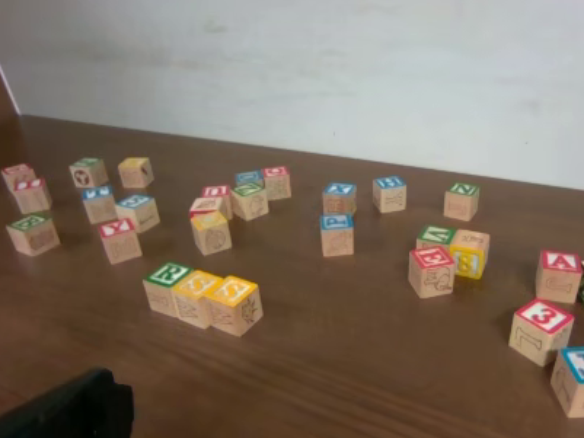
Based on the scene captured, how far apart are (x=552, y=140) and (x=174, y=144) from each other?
0.564 metres

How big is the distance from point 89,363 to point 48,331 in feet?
0.203

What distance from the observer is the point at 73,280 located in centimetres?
46.5

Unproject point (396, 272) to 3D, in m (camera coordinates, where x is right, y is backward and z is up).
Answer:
(0.097, -0.425, -0.049)

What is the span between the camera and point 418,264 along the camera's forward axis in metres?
0.382

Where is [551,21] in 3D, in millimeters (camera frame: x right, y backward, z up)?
(281, -481, 215)

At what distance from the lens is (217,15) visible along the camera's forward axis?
693 millimetres

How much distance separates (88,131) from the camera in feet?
2.931

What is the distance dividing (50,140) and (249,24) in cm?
41.5

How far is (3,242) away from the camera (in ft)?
1.788

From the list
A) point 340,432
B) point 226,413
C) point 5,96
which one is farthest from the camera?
point 5,96

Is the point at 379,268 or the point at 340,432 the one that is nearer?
the point at 340,432

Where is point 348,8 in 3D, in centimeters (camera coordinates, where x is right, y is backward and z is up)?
(7.3, -59.0, 26.5)

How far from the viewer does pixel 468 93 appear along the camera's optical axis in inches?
22.02

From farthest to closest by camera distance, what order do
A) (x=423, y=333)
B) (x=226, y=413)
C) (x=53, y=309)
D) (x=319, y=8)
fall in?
(x=319, y=8), (x=53, y=309), (x=423, y=333), (x=226, y=413)

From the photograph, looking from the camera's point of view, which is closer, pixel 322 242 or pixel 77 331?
pixel 77 331

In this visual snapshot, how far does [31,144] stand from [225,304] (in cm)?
64.3

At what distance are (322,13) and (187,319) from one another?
428mm

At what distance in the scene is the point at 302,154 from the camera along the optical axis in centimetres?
70.6

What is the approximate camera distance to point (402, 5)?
0.554 metres

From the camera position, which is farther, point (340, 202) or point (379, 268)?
point (340, 202)

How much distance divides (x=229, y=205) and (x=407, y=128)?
0.260 meters

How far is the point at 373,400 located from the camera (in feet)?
0.992
